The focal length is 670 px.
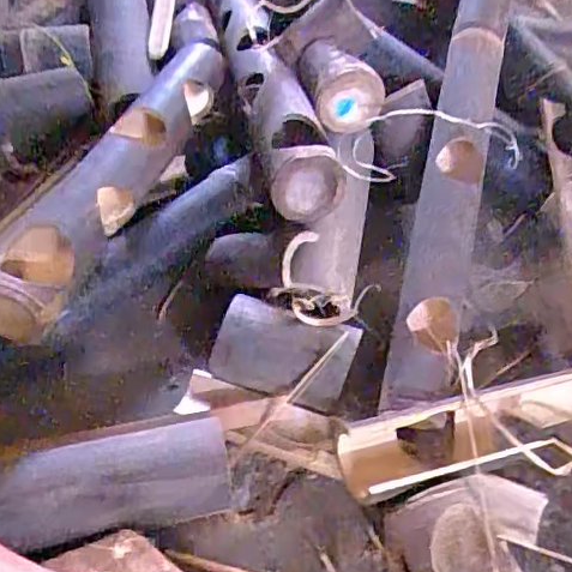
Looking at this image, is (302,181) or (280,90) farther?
(280,90)

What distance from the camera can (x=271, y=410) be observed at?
624mm

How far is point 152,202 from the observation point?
74.4 centimetres

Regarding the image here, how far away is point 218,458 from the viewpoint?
535 mm

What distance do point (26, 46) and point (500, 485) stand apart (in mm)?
846

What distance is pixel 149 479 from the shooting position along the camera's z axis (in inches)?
20.77

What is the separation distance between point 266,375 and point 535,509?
0.885 ft

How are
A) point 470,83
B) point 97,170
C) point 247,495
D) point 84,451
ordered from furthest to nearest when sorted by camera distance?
point 470,83 > point 97,170 > point 247,495 > point 84,451

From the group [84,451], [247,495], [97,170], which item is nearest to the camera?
[84,451]

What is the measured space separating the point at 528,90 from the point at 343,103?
10.35 inches

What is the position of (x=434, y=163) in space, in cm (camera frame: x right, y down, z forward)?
(16.0, -13.2, 72.4)

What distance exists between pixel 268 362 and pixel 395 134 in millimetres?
292

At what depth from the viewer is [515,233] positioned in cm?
75.5

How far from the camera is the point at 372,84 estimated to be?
726 mm

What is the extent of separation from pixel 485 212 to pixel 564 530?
1.118 ft

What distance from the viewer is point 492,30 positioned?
0.801 m

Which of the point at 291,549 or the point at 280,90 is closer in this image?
the point at 291,549

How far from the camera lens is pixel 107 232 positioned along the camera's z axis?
70.3 centimetres

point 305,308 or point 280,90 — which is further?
point 280,90

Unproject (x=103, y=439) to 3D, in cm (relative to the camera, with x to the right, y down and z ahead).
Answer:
(-15.5, 13.1, 56.9)

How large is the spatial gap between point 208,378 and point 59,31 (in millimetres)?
568

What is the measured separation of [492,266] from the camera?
29.88 inches

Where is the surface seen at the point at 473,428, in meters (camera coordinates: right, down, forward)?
(0.175, 0.133, 0.622)
